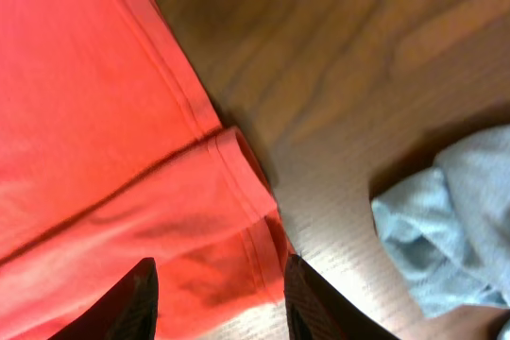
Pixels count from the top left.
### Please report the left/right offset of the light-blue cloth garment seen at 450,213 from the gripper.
12 cm to the right

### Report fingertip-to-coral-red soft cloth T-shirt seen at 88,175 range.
roughly 14 cm

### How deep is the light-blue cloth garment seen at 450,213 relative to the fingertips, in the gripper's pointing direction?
roughly 7 cm

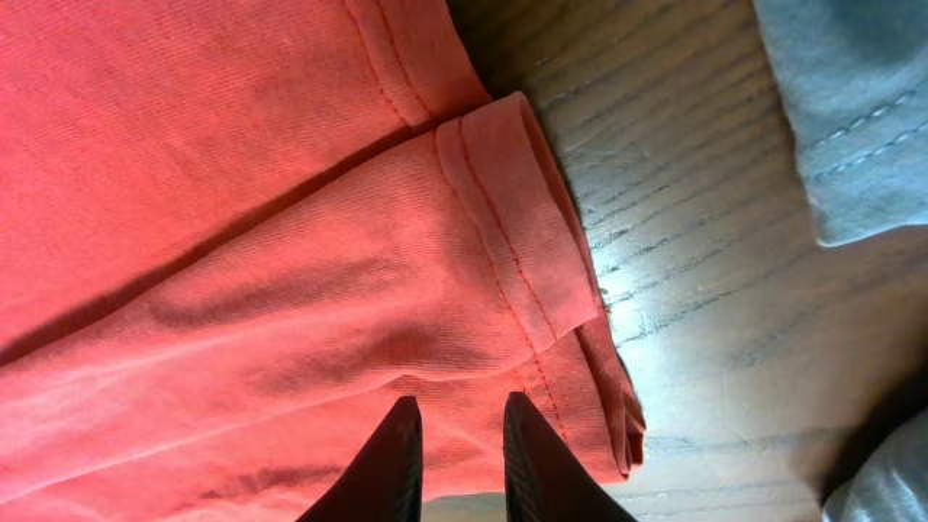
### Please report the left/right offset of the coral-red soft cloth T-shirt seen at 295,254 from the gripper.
4 cm to the left

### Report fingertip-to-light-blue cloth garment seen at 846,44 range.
roughly 10 cm

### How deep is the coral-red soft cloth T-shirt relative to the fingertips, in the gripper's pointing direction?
roughly 4 cm

